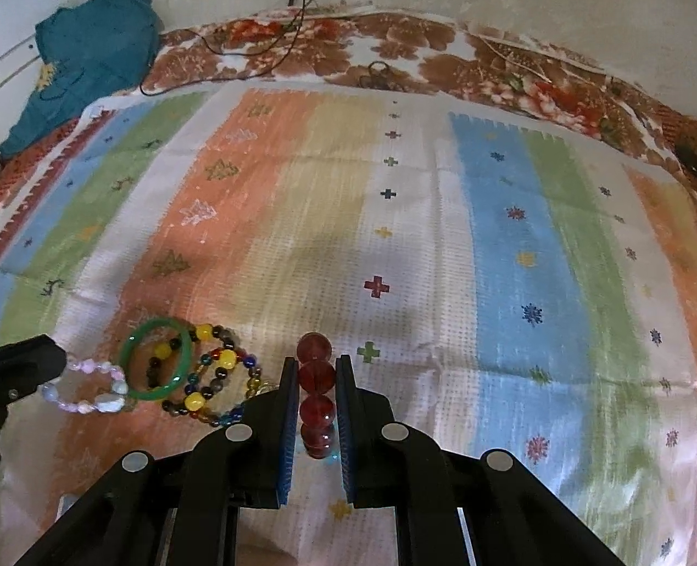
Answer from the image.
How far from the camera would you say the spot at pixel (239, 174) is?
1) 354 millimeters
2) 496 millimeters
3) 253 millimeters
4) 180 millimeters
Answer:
1) 354 millimeters
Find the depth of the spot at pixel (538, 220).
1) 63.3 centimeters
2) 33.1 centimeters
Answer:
2) 33.1 centimeters
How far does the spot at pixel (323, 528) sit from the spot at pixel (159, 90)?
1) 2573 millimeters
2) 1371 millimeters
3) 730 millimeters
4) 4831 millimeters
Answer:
3) 730 millimeters
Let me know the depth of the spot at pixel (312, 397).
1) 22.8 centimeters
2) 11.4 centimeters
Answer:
2) 11.4 centimeters
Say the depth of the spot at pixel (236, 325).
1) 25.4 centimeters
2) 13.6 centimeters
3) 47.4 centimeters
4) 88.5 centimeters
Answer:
1) 25.4 centimeters
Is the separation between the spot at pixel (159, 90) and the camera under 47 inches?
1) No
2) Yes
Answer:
2) Yes
